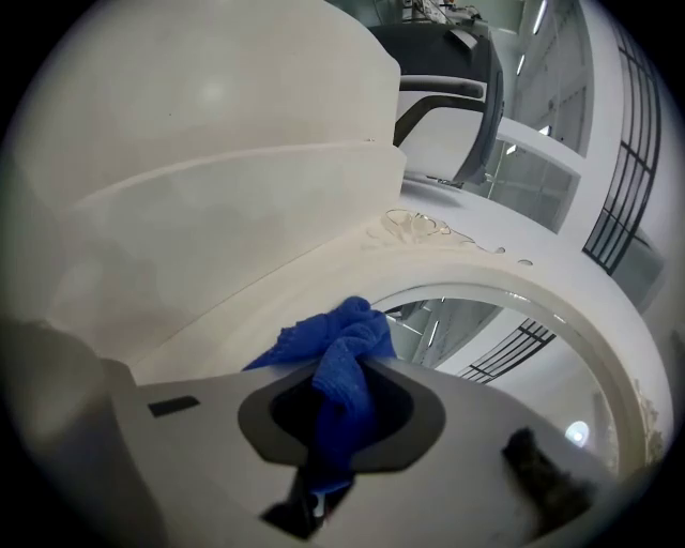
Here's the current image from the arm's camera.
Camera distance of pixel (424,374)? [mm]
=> ~72 mm
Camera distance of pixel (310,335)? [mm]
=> ~99 mm
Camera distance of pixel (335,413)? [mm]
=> ~75 mm
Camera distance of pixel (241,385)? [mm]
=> ~59 mm
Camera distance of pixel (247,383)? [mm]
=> ~61 mm
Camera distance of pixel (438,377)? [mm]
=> ~68 mm
